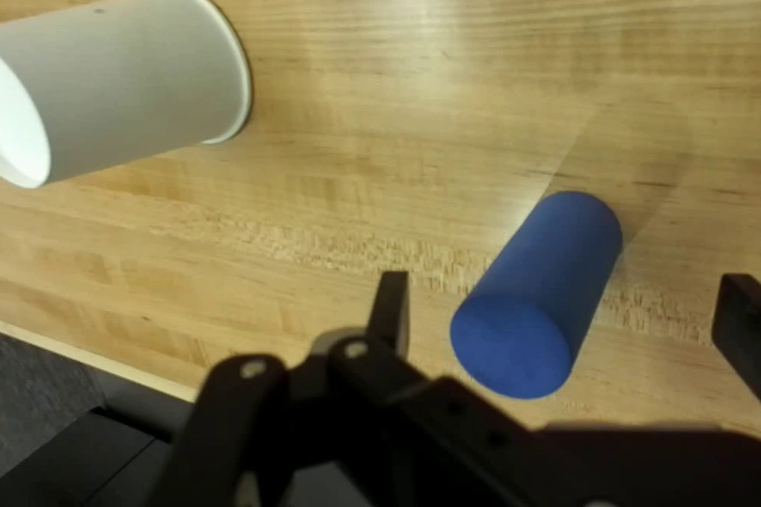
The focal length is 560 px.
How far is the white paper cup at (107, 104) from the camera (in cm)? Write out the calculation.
Actual size ~ 6.1 cm
Edge pixels: (84, 6), (122, 162)
Size in the image = sqrt((122 - 84)**2 + (162 - 6)**2) = 161 px
Depth = focal length * actual size / size in the image = 560 * 6.1 / 161 = 21.2 cm
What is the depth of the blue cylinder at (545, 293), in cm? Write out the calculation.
Actual size ~ 3.4 cm
Edge pixels: (488, 269), (592, 314)
Size in the image = sqrt((592 - 488)**2 + (314 - 269)**2) = 113 px
Depth = focal length * actual size / size in the image = 560 * 3.4 / 113 = 16.8 cm
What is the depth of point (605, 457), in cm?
8.7
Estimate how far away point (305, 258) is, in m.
0.296
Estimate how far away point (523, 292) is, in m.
0.155
